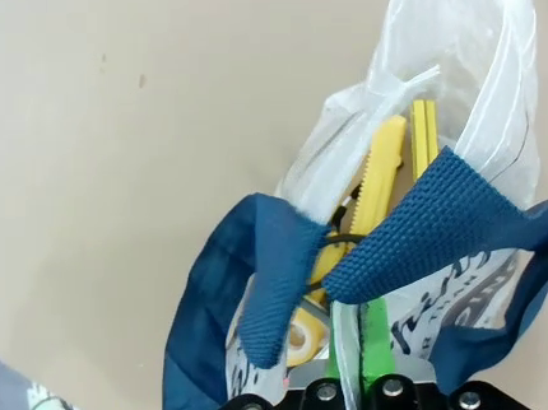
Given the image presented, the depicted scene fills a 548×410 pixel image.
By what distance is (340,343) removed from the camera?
0.12 m

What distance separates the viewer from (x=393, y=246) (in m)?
0.11

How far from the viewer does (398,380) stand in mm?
102

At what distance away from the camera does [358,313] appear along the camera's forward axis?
0.12m

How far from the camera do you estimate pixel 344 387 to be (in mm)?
105

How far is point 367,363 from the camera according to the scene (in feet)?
0.37

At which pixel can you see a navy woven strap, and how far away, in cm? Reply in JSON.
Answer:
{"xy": [439, 217], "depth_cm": 10.7}

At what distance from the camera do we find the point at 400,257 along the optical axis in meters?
0.11
